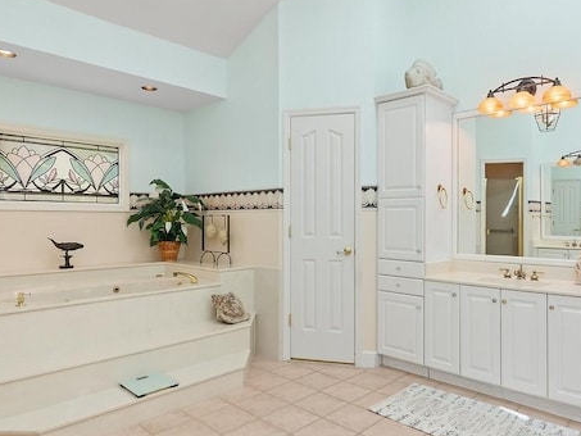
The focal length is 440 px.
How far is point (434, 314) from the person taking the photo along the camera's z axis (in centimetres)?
328

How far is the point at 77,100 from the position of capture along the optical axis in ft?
14.2

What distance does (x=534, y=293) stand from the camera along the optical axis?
2756 millimetres

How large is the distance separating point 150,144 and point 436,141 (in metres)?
3.06

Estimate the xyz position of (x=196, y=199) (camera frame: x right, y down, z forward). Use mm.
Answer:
(-998, -201, 4719)

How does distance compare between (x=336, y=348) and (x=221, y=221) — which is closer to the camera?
(x=336, y=348)

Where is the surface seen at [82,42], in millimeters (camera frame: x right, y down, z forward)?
(-1663, -1406, 3538)

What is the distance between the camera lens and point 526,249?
130 inches

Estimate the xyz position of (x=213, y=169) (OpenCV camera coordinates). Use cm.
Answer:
(-81, -51, 467)

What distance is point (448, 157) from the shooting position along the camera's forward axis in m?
3.62

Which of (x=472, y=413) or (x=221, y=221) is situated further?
(x=221, y=221)

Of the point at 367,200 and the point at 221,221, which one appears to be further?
the point at 221,221

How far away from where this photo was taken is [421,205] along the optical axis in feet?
11.1

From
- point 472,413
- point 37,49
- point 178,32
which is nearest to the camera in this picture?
point 472,413

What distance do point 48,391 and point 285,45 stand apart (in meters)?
3.14

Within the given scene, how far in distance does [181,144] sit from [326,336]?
2.78 metres

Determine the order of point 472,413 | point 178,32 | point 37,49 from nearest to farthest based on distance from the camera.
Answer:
point 472,413
point 37,49
point 178,32

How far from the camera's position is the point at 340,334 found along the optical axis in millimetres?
3734

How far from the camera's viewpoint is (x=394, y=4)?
3.80 m

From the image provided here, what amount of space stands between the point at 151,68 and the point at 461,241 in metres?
3.11

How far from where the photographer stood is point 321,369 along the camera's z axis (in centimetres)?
361

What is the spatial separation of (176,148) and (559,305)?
4048 millimetres

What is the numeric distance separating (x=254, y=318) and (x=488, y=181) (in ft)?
7.68
